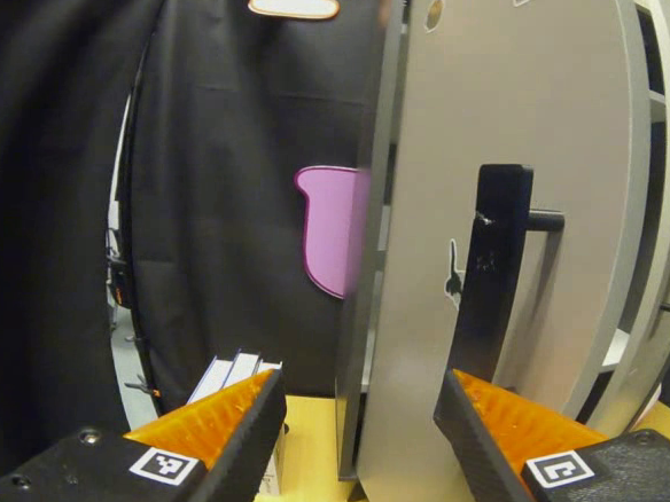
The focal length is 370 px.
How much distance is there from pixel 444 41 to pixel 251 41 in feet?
1.666

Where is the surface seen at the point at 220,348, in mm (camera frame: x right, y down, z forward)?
(-248, 243, 743)

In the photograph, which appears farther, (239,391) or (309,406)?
(309,406)

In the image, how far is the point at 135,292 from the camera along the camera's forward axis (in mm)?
628

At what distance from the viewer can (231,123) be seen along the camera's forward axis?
2.044 feet

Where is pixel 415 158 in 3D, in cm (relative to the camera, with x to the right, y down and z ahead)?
(6.4, -8.3, 27.8)

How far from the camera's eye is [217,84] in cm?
59.4

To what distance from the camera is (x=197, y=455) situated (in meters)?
0.085

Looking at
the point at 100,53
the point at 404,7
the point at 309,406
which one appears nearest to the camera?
the point at 404,7

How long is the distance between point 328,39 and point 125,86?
379 mm

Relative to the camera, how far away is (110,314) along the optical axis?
25.32 inches

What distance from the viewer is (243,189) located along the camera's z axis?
66.6cm

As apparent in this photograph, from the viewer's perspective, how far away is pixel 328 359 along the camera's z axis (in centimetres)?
78.5

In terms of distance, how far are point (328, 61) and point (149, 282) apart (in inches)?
22.66

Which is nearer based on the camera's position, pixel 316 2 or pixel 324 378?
pixel 316 2

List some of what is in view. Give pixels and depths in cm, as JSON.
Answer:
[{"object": "grey cabinet", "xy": [371, 257], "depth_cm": 34.1}]

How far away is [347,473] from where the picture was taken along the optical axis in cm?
44.3

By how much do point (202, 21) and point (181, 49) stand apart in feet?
0.283
